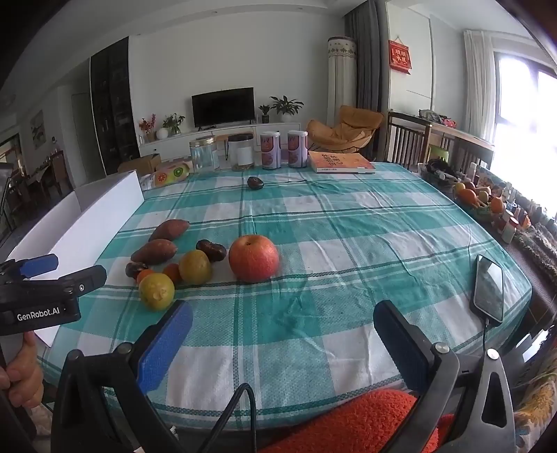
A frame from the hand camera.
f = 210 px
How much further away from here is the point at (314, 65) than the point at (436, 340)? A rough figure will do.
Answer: 2.0 metres
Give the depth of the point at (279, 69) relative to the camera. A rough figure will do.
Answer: 2.3 metres
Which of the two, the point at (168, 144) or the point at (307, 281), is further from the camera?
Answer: The point at (168, 144)
